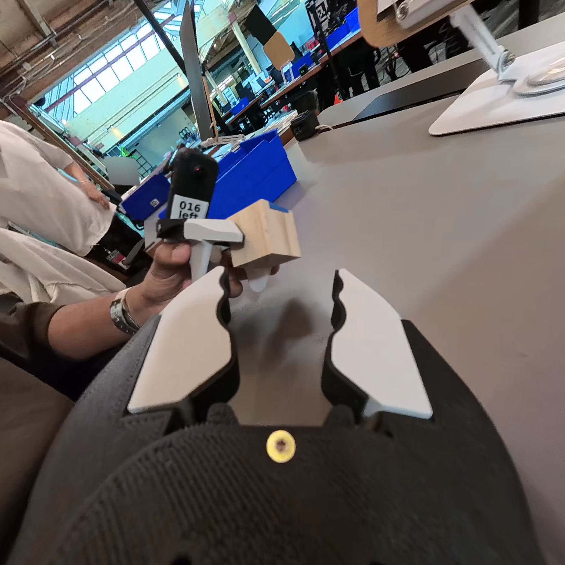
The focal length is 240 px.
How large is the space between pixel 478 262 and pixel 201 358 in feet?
0.677

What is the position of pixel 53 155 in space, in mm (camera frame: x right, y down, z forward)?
(-1115, -617, 1152)

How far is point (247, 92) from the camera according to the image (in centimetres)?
414.6

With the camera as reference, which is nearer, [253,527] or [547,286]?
[253,527]

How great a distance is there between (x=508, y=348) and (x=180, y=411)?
0.574 ft

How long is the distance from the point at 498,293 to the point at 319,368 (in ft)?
0.443

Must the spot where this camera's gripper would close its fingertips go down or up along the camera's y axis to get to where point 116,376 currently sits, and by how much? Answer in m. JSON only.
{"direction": "down", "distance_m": 0.034}

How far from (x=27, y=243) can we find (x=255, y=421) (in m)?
1.118

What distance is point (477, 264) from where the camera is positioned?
179mm

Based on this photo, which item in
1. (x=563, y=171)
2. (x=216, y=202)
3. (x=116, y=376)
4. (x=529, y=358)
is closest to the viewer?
(x=116, y=376)

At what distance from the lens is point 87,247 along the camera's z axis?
1.174 meters

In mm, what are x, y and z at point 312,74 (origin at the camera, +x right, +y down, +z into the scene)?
(250, -1754, 2000)

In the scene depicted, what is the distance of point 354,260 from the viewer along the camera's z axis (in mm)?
253

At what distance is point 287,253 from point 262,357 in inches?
4.57

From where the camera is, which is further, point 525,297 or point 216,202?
point 216,202

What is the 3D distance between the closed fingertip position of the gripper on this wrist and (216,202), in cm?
34.2

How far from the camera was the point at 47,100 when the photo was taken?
4692mm

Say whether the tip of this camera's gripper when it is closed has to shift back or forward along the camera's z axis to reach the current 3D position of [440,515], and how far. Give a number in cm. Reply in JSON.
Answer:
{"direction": "back", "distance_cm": 10.4}

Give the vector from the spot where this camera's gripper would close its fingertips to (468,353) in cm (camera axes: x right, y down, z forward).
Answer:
(11.5, 5.0, 0.0)

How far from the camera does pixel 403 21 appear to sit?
0.242 metres

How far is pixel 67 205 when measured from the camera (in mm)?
1097

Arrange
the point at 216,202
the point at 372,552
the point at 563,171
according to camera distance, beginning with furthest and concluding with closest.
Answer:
1. the point at 216,202
2. the point at 563,171
3. the point at 372,552

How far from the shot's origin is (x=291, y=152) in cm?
67.6

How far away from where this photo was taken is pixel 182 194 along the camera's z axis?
0.262 metres

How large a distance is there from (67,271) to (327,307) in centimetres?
112.6

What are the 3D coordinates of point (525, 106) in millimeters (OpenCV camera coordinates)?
(264, -192, 258)

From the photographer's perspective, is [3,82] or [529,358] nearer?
[529,358]
